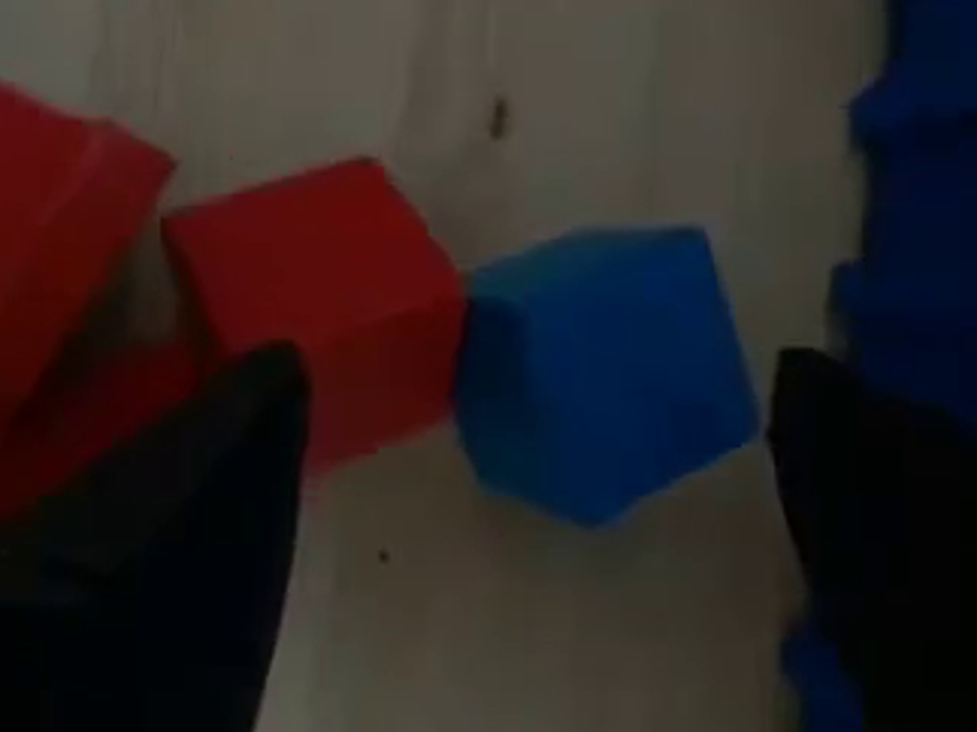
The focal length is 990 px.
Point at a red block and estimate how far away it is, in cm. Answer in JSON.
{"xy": [322, 294], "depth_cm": 12.2}
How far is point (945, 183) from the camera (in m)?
0.159
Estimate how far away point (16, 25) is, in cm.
12.5
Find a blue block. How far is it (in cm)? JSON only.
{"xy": [609, 370], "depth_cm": 12.3}
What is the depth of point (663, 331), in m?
0.126
